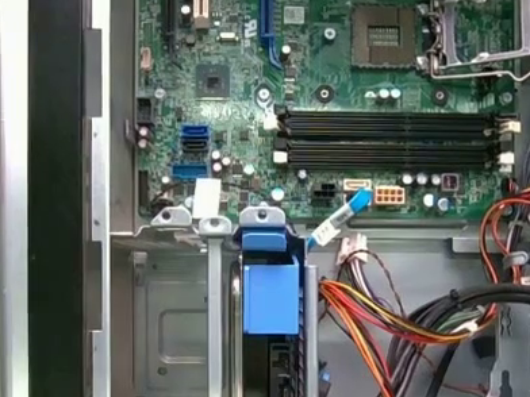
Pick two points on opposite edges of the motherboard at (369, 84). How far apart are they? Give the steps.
True span ≈ 24.2 cm
Edges: (138, 84), (514, 84)
Apparent span = 514 - 138 = 376 px
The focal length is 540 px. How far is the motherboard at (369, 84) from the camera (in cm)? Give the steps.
Distance = focal length * true span / apparent span = 540 * 24.2 / 376 = 34.8 cm
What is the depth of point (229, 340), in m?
0.212
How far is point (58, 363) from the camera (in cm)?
18.4
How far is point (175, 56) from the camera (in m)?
0.336
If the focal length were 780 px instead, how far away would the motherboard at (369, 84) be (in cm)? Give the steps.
Distance = focal length * true span / apparent span = 780 * 24.2 / 376 = 50.2 cm
